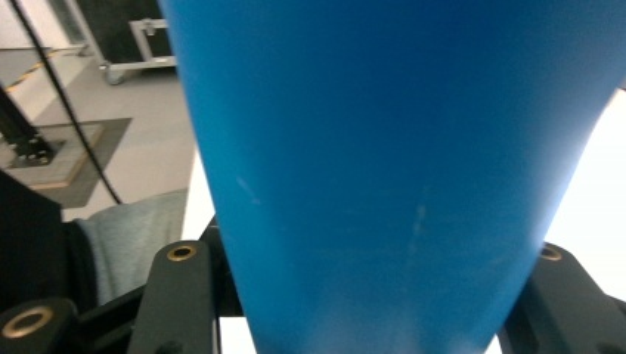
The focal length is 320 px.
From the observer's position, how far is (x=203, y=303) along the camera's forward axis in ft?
0.203

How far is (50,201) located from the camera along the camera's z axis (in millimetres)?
364

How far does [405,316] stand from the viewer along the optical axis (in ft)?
0.188

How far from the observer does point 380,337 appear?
61 mm

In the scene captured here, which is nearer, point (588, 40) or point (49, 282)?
point (588, 40)

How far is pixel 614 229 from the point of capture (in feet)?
0.858

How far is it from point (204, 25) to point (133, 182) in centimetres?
147.3

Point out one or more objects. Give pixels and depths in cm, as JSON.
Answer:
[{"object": "blue bottle", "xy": [384, 161], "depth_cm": 4.0}]

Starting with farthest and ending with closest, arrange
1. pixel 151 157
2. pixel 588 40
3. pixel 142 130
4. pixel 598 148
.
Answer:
pixel 142 130, pixel 151 157, pixel 598 148, pixel 588 40

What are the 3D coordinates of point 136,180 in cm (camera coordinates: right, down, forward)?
(-73.0, 1.7, 132.6)

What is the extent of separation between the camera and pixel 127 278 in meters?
0.352

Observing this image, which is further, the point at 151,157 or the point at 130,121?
the point at 130,121

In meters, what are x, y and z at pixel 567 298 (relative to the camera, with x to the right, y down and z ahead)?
(0.050, 0.024, 0.062)

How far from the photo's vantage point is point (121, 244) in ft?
1.219

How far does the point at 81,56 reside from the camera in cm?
238.9

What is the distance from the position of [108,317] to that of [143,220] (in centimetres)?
36.6

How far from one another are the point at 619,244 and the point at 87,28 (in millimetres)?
2461

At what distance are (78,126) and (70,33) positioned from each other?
112.78 inches
